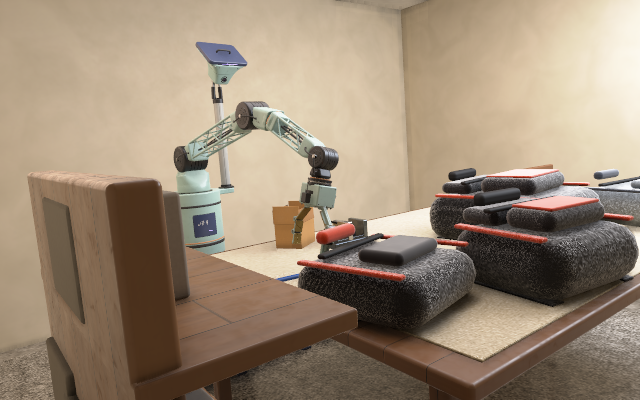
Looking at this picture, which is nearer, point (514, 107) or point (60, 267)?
point (60, 267)

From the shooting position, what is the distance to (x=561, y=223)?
145.3cm

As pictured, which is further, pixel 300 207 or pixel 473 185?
pixel 300 207

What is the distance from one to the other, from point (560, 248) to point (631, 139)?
9.416ft

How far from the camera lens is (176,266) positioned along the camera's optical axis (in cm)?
78.5

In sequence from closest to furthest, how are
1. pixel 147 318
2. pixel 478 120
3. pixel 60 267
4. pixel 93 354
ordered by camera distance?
pixel 147 318
pixel 93 354
pixel 60 267
pixel 478 120

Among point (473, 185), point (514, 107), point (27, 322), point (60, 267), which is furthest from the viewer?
point (514, 107)

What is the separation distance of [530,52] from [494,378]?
3.83 m

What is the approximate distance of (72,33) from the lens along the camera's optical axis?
3354mm

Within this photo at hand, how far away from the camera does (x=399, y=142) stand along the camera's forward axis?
538.0cm

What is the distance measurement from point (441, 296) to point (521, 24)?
12.129 ft

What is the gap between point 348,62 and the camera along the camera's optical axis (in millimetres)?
4866

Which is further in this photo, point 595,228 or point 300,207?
point 300,207

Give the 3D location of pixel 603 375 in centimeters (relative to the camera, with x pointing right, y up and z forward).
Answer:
(141.9, -87.9, 239.8)

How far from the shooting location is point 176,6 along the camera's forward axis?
3780 mm

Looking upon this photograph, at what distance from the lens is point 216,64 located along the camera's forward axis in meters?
2.49

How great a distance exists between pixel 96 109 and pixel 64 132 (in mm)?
276

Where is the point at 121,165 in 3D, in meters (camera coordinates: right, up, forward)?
(-1.494, 0.260, 3.605)

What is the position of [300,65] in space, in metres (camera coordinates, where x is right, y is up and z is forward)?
(-0.184, 1.268, 4.517)

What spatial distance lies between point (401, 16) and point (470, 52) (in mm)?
1025

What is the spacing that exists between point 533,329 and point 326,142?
366.2 centimetres

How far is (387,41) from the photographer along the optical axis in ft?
16.97

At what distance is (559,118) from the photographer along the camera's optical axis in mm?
4051
